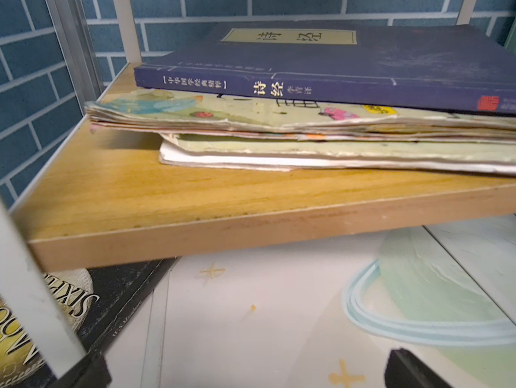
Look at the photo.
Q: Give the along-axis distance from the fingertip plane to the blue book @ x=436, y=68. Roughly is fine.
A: Estimated 3 inches.
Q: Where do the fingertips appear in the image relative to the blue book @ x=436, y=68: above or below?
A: The fingertips appear below the blue book @ x=436, y=68 in the image.
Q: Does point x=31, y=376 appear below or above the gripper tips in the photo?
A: Point x=31, y=376 appears below the gripper tips in the photo.
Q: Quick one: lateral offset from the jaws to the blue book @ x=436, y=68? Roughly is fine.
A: Approximately 3 inches right.
